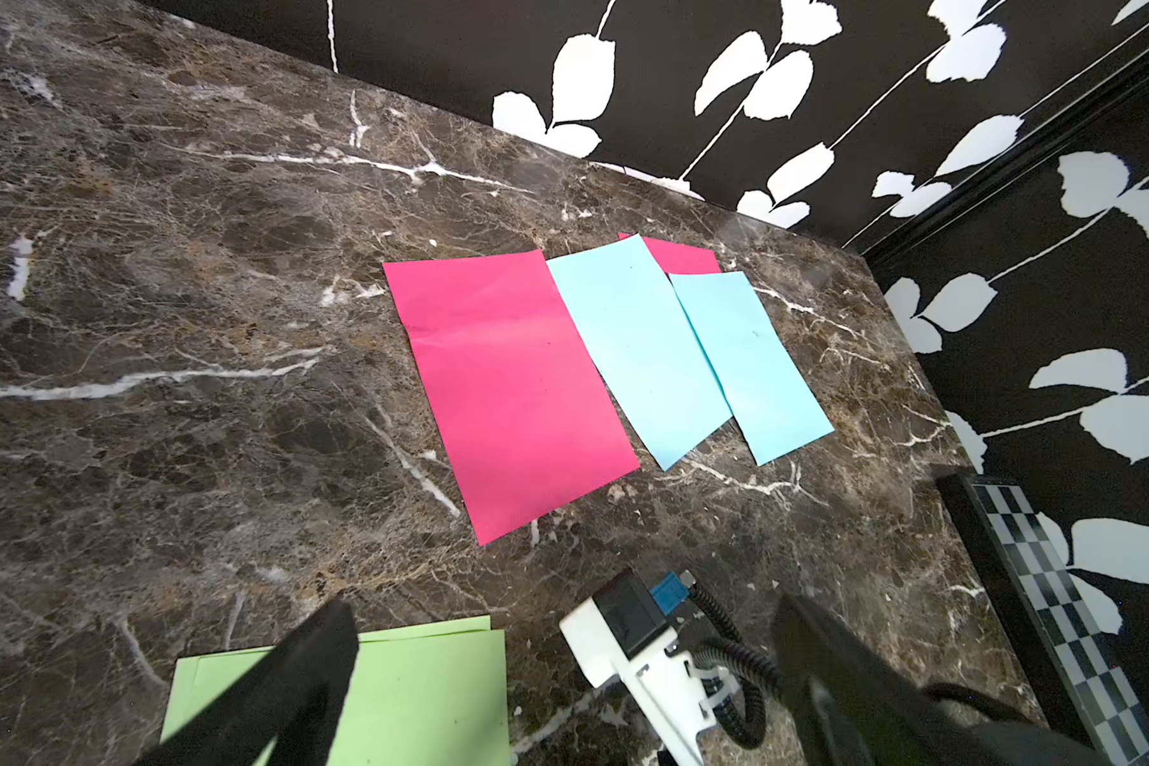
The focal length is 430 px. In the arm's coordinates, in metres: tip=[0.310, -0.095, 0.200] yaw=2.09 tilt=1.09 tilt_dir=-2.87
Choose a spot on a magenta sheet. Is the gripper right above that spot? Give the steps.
Magenta sheet: pixel (526, 416)
Going straight down, the gripper lands at: (417, 644)
Gap right in the picture ≈ 0.056 m
Gap up in the picture ≈ 0.142 m
Picture right, in the arm's axes = (cos(yaw), sin(yaw)) = (cos(2.09), sin(2.09)) = (-0.496, 0.868)
Picture up, in the arm's axes = (-sin(yaw), cos(yaw)) = (-0.868, -0.496)
Move = gap right × picture right + gap up × picture up = 0.056 × (-0.496, 0.868) + 0.142 × (-0.868, -0.496) = (-0.151, -0.022) m
Target = tip + move = (0.310, -0.095) + (-0.151, -0.022) = (0.159, -0.117) m
Length of the move = √((-0.151)² + (-0.022)²) = 0.153 m
Lined up (within 0.02 m)? 0.153 ≥ 0.02, so no
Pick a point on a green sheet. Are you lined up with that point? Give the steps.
Green sheet: pixel (424, 711)
Going straight down, the gripper lands at: (417, 644)
Gap right in the picture ≈ 0.008 m
Gap up in the picture ≈ -0.028 m
Picture right, in the arm's axes = (cos(yaw), sin(yaw)) = (cos(2.09), sin(2.09)) = (-0.496, 0.868)
Picture up, in the arm's axes = (-sin(yaw), cos(yaw)) = (-0.868, -0.496)
Move = gap right × picture right + gap up × picture up = 0.008 × (-0.496, 0.868) + (-0.028) × (-0.868, -0.496) = (0.020, 0.021) m
Target = tip + move = (0.310, -0.095) + (0.020, 0.021) = (0.330, -0.074) m
Length of the move = √(0.020² + 0.021²) = 0.029 m
Lined up (within 0.02 m)? 0.029 ≥ 0.02, so no
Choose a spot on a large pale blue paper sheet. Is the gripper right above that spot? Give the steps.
Large pale blue paper sheet: pixel (615, 288)
Going straight down, the gripper lands at: (417, 644)
Gap right in the picture ≈ 0.144 m
Gap up in the picture ≈ 0.294 m
Picture right, in the arm's axes = (cos(yaw), sin(yaw)) = (cos(2.09), sin(2.09)) = (-0.496, 0.868)
Picture up, in the arm's axes = (-sin(yaw), cos(yaw)) = (-0.868, -0.496)
Move = gap right × picture right + gap up × picture up = 0.144 × (-0.496, 0.868) + 0.294 × (-0.868, -0.496) = (-0.327, -0.021) m
Target = tip + move = (0.310, -0.095) + (-0.327, -0.021) = (-0.017, -0.116) m
Length of the move = √((-0.327)² + (-0.021)²) = 0.328 m
Lined up (within 0.02 m)? 0.328 ≥ 0.02, so no
